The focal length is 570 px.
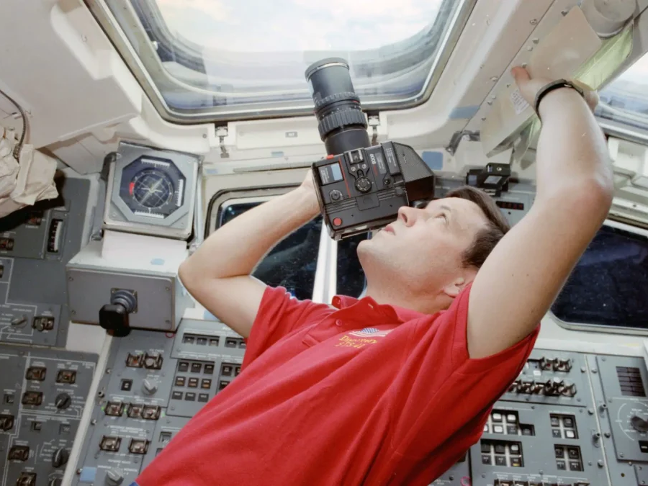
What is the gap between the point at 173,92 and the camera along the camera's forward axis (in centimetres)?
262

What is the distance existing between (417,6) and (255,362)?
55.8 inches

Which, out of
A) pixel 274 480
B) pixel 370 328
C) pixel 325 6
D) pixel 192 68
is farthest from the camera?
pixel 192 68

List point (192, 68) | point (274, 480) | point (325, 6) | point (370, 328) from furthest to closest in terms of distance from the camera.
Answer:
point (192, 68) > point (325, 6) > point (370, 328) > point (274, 480)

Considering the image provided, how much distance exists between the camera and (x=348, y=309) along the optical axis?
1635mm

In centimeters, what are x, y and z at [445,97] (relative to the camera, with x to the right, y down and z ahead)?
(54, -64, 250)

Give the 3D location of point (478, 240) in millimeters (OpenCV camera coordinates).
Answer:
(470, -6, 1719)

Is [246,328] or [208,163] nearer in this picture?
[246,328]

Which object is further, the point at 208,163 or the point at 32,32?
the point at 208,163

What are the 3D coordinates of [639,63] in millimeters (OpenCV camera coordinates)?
(1127, -644, 2013)

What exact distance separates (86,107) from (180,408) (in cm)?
126

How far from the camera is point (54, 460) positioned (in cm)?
249

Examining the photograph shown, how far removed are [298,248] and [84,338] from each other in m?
1.19

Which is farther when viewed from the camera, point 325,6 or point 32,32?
point 325,6

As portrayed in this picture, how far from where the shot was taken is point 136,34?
2.22 metres

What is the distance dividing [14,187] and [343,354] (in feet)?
5.16

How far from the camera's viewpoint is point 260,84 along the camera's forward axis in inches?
103

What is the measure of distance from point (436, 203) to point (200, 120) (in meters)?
1.37

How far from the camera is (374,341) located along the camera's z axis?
1478 millimetres

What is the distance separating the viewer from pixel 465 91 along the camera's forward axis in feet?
7.35

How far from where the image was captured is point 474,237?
1725 millimetres

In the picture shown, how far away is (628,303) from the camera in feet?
10.6

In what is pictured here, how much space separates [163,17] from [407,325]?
1563 millimetres
